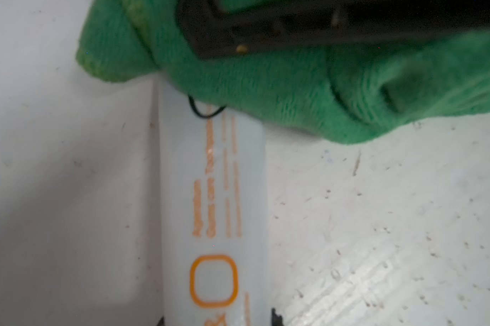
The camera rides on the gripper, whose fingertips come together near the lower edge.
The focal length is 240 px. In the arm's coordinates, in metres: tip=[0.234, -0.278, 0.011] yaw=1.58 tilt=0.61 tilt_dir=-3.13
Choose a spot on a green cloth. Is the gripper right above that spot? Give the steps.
Green cloth: at (349, 91)
Spot straight below the gripper: (216, 325)
Gap right in the picture ≈ 0.036 m
Gap up in the picture ≈ 0.071 m
Picture right, in the arm's axes = (cos(yaw), sin(yaw)) = (cos(1.58), sin(1.58)) = (-0.009, 1.000)
Picture up, in the arm's axes = (-sin(yaw), cos(yaw)) = (-1.000, -0.009)
Move = gap right × picture right + gap up × picture up = 0.036 × (-0.009, 1.000) + 0.071 × (-1.000, -0.009) = (-0.071, 0.035) m
Goal = tip + move = (0.234, -0.278) + (-0.071, 0.035) = (0.163, -0.243) m
Length of the move = √((-0.071)² + 0.035²) = 0.079 m
Lined up (within 0.02 m)? 0.079 ≥ 0.02, so no
